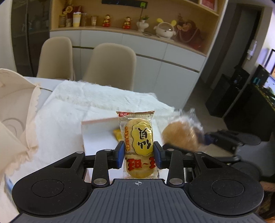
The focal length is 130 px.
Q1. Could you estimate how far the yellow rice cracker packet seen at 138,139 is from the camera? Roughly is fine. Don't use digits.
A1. one hundred thirty millimetres

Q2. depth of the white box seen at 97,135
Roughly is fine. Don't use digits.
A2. four hundred nineteen millimetres

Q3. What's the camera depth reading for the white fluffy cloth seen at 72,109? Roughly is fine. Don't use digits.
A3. four hundred seventy-five millimetres

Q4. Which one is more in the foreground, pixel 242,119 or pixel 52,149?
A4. pixel 52,149

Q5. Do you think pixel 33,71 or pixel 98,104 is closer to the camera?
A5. pixel 98,104

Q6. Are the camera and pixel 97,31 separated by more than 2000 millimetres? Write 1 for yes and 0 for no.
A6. 0

